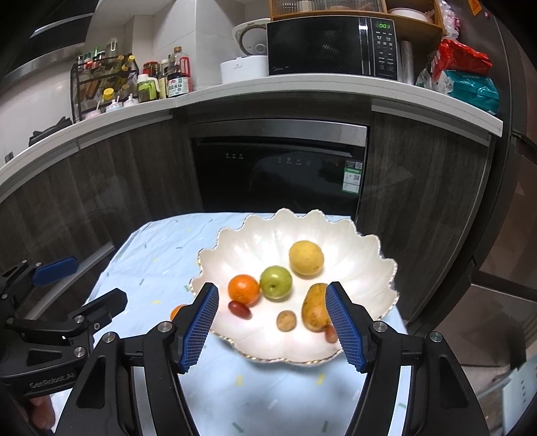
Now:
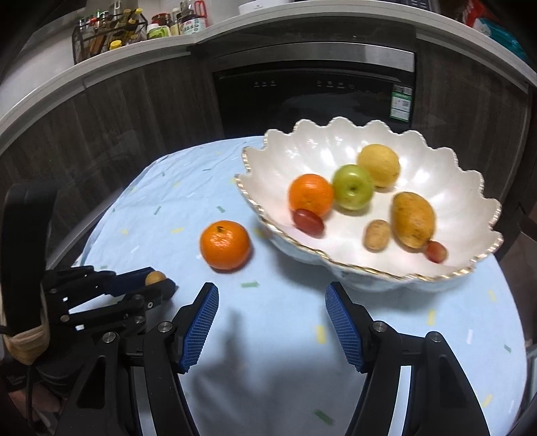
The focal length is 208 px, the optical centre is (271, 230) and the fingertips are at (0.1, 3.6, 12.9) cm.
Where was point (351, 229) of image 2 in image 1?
[271, 313]
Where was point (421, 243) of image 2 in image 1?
[319, 328]
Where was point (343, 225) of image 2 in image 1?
[265, 310]
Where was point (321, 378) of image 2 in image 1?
[236, 406]
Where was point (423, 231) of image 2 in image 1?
[318, 321]
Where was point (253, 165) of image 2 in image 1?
[205, 264]
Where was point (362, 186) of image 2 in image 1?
[280, 285]
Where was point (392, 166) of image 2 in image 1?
[313, 262]
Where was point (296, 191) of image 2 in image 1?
[232, 288]
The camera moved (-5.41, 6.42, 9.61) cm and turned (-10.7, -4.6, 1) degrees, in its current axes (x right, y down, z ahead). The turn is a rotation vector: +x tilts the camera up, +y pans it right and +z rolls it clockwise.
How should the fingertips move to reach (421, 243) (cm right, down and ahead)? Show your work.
Same point in image 1: (319, 328)
Lens distortion: too large to triangulate
Depth ≈ 14.9 cm
Right of the camera ≈ 13.3 cm
Down from the camera ≈ 1.1 cm
Offset = (right, down, depth) - fingertips = (13.3, 1.1, 14.9) - (0.1, 3.6, 12.9) = (13.2, -2.5, 2.0) cm
Would closing now pinch that exact spot? no
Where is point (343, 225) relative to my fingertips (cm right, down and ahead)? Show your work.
Same point in image 1: (265, 310)
Lens distortion: small
Corrected for the turn = (265, 310) rotated by (10.7, 4.6, -1) degrees = (283, 268)
Disparity in x = 283 - 343 = -60 px
Pixels from centre = 283 - 271 = 12 px
Depth = (focal length · move right - pixels from centre · move ahead) / disparity = (208 · (-5.41) - 12 · 9.61) / (-60) = (-1125.28 - 115.32) / (-60) = -1240.6 / (-60) = 20.7 cm
Right of the camera ≈ 7.5 cm
Down from the camera ≈ -0.5 cm
Offset = (right, down, depth) - fingertips = (7.5, -0.5, 20.7) - (0.1, 3.6, 12.9) = (7.4, -4.1, 7.8) cm
Would closing now pinch that exact spot? no
